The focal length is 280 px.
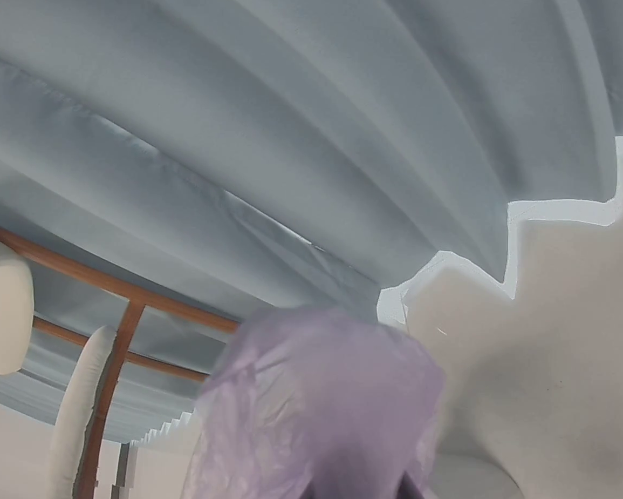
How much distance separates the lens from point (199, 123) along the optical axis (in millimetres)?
278

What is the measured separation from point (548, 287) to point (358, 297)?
0.916 feet

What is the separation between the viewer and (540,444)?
20.0 centimetres

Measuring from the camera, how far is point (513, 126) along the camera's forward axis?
0.864ft

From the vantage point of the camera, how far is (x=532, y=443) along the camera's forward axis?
0.21 meters

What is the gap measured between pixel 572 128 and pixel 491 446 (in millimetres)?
391

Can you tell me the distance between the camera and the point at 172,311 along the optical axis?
0.45 meters

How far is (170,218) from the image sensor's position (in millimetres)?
291

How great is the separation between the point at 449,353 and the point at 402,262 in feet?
0.52

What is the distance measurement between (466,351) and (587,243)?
23.2 cm

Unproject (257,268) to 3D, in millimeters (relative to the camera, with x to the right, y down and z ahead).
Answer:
(-65, 22, 338)

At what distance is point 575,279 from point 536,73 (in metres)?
0.25

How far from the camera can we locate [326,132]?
312mm

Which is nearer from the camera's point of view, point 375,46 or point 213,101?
point 375,46

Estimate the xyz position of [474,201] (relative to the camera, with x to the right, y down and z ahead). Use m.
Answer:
(0.160, -0.053, 0.252)

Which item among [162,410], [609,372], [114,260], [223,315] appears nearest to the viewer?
[609,372]

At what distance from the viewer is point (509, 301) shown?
0.32 metres

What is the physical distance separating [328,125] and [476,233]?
0.20m

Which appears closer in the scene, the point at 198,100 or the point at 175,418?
the point at 198,100

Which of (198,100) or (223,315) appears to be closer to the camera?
(198,100)

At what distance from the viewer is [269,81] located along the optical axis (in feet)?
0.92

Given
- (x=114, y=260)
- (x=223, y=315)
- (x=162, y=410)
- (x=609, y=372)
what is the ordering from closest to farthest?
1. (x=609, y=372)
2. (x=114, y=260)
3. (x=223, y=315)
4. (x=162, y=410)

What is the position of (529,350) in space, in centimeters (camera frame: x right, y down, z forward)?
(27.5, 12.0, 26.9)
